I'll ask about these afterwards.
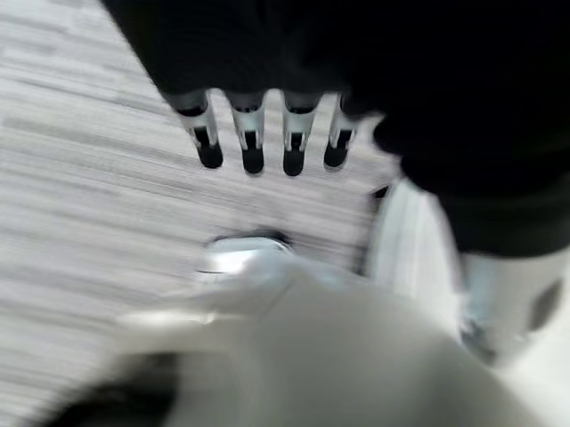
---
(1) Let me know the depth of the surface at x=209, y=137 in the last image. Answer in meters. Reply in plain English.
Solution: The picture puts the surface at x=209, y=137 in the last image at a depth of 0.160 m.
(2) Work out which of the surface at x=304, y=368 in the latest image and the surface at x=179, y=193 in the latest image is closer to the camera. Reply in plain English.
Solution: In the comparison between the surface at x=304, y=368 in the latest image and the surface at x=179, y=193 in the latest image, the closer to the camera is the surface at x=304, y=368 in the latest image.
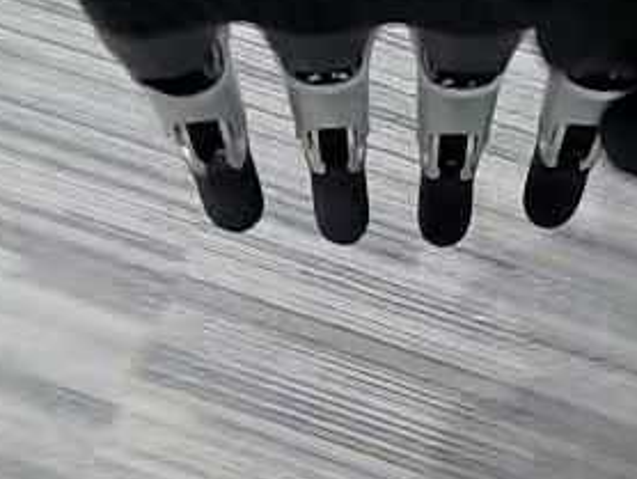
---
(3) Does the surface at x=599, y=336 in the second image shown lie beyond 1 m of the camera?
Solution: no
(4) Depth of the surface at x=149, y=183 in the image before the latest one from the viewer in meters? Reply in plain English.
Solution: The distance from the camera to the surface at x=149, y=183 in the image before the latest one is 0.578 m.
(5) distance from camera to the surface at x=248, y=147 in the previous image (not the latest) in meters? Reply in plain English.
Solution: Measured from the camera, the surface at x=248, y=147 in the previous image (not the latest) is 0.179 m away.
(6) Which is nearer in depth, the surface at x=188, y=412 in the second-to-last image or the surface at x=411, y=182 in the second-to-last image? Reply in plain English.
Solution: Of the two, the surface at x=188, y=412 in the second-to-last image and the surface at x=411, y=182 in the second-to-last image, the one nearest the camera is the surface at x=411, y=182 in the second-to-last image.
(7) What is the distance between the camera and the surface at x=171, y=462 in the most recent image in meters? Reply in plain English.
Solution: Looking through the camera, the surface at x=171, y=462 in the most recent image is about 0.546 m away.
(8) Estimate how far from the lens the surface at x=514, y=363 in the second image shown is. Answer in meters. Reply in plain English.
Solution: The distance from the camera to the surface at x=514, y=363 in the second image shown is 0.537 m.
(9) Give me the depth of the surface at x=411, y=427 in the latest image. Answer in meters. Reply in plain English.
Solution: The surface at x=411, y=427 in the latest image appears at a camera distance of 0.529 m.
